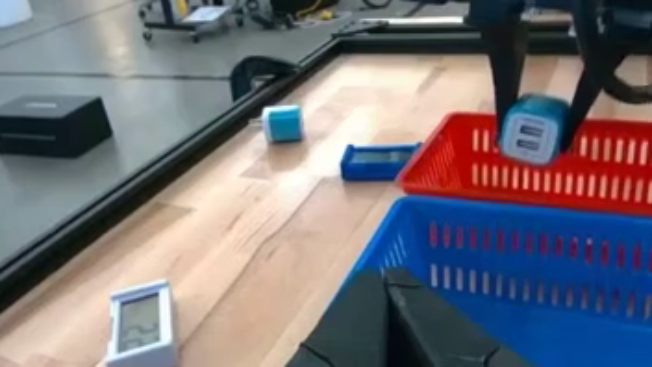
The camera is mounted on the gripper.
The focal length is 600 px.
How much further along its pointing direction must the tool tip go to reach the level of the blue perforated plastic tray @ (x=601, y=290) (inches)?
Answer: Something like 6.6 inches.
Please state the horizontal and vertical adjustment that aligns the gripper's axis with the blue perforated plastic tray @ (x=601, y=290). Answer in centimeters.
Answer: Move the gripper 12.5 centimeters to the right and 9.4 centimeters down.
